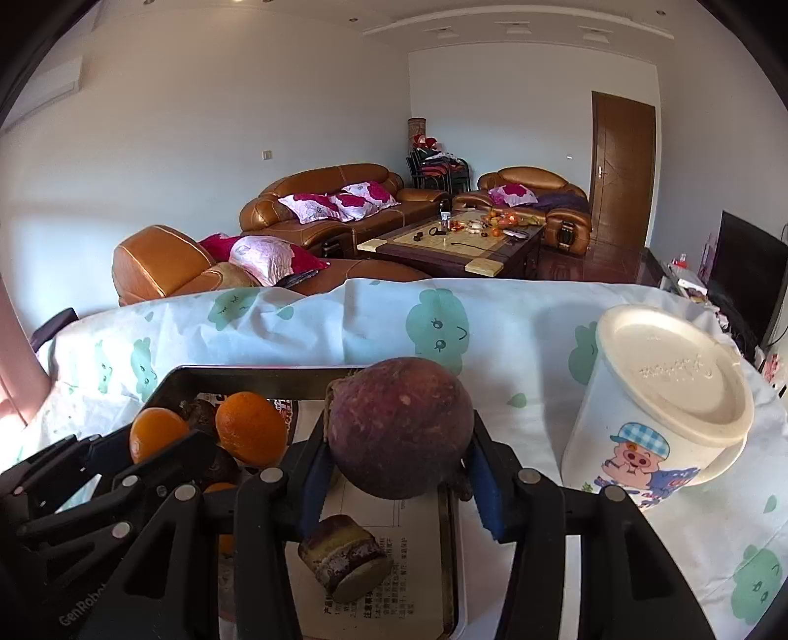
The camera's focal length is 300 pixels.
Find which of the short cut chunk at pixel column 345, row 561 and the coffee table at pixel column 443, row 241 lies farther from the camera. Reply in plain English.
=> Looking at the short cut chunk at pixel column 345, row 561 and the coffee table at pixel column 443, row 241, the one further back is the coffee table.
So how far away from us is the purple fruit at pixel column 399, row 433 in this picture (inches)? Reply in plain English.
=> The purple fruit at pixel column 399, row 433 lies at roughly 3.1 inches from the camera.
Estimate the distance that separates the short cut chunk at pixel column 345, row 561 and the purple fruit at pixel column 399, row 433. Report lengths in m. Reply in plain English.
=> The distance from the short cut chunk at pixel column 345, row 561 to the purple fruit at pixel column 399, row 433 is 0.067 meters.
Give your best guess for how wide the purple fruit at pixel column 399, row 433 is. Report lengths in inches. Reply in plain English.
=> The purple fruit at pixel column 399, row 433 is approximately 1.8 inches in width.
